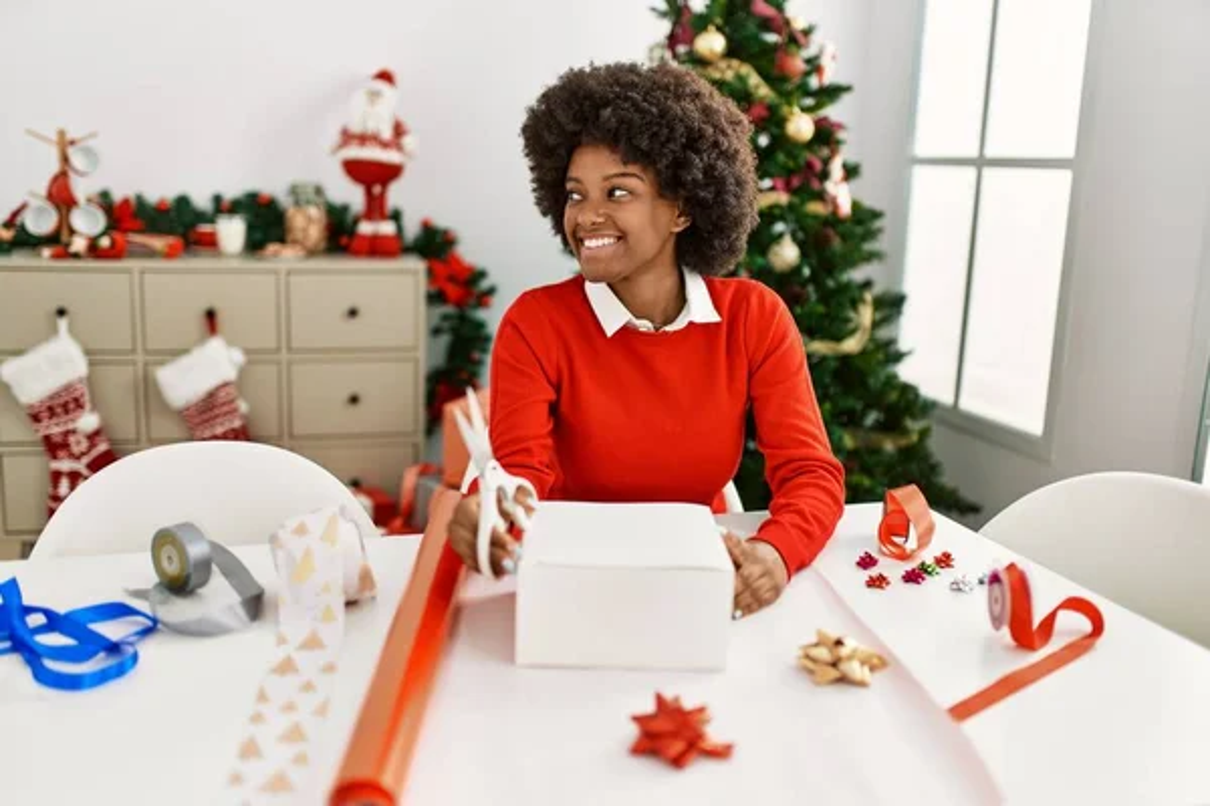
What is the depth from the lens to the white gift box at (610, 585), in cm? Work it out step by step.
Opposite edges: (515, 585), (733, 585)
True size across the view ≈ 19.2 cm
Apparent size = 733 - 515 = 218 px
Focal length ≈ 1180 px
Distance from the camera = focal length · true size / apparent size = 1180 · 19.2 / 218 = 103.9 cm
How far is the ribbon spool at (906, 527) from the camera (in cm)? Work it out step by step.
Opposite edges: (906, 485), (906, 561)
True size across the view ≈ 9.0 cm
Apparent size = 561 - 485 = 76 px
Distance from the camera = focal length · true size / apparent size = 1180 · 9.0 / 76 = 139.7 cm
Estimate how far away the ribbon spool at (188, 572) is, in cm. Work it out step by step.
Opposite edges: (151, 538), (259, 617)
True size across the view ≈ 12.8 cm
Apparent size = √((259 - 151)² + (617 - 538)²) = 134 px
Distance from the camera = focal length · true size / apparent size = 1180 · 12.8 / 134 = 112.7 cm
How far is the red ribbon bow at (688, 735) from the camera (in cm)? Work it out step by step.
Opposite edges: (631, 718), (733, 750)
True size across the view ≈ 8.3 cm
Apparent size = √((733 - 631)² + (750 - 718)²) = 107 px
Distance from the camera = focal length · true size / apparent size = 1180 · 8.3 / 107 = 91.5 cm
